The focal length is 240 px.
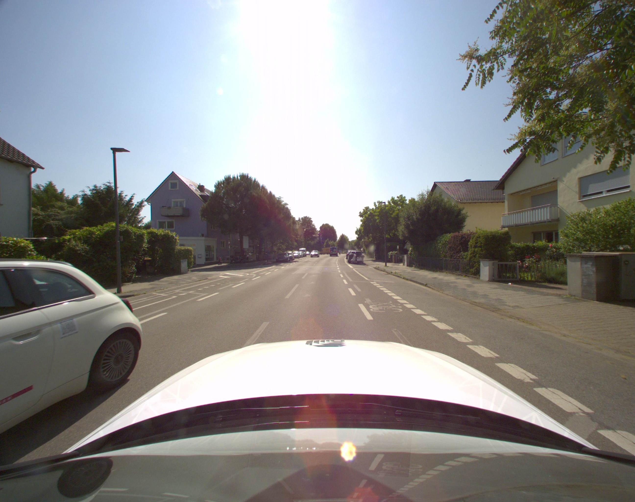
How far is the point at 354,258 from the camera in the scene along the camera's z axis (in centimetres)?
2843

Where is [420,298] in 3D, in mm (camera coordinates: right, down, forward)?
(3062, 1516, 7392)

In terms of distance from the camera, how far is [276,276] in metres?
14.3

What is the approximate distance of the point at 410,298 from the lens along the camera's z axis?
7.39 metres

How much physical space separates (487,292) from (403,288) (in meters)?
2.80

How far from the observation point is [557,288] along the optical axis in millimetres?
8642

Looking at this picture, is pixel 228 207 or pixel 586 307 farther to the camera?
pixel 228 207

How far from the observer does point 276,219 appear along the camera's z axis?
119 ft

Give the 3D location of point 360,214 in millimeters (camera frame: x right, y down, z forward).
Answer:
(6266, -5747, 39177)

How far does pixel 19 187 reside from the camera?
1304cm

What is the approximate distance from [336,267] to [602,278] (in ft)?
55.4

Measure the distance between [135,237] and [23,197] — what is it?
21.8 feet

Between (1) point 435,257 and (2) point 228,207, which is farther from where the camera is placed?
(2) point 228,207

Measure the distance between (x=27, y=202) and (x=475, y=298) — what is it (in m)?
22.7

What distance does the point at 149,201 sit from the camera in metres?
33.7

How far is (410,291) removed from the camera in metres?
8.69

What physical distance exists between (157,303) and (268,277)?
1018cm

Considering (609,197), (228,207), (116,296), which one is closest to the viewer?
(116,296)

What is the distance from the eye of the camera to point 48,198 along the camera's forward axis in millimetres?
15545

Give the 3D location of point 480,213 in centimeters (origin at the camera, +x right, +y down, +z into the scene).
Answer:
(1785, -400, 2678)

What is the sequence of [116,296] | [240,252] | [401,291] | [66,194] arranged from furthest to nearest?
[240,252] → [66,194] → [401,291] → [116,296]

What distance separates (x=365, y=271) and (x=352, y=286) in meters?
7.71

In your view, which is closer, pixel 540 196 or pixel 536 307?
pixel 536 307
